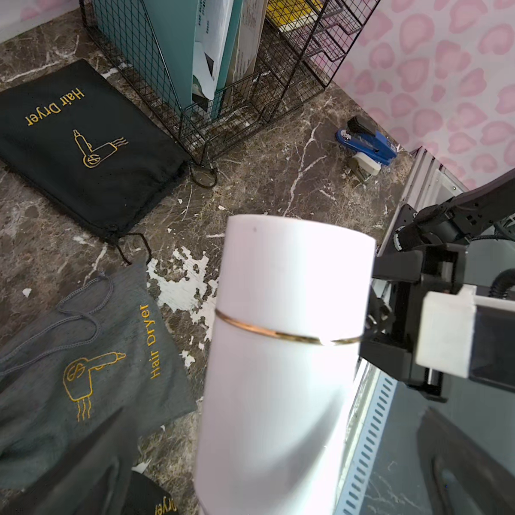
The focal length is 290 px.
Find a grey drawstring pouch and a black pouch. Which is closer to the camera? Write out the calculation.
Grey drawstring pouch: at (93, 360), depth ≈ 30.7 cm
Black pouch: at (68, 133), depth ≈ 43.0 cm
Compare the depths: 30.7 < 43.0
Closer to the camera: grey drawstring pouch
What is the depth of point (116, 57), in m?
0.509
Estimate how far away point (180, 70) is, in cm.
40.7
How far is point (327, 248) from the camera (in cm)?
10.5
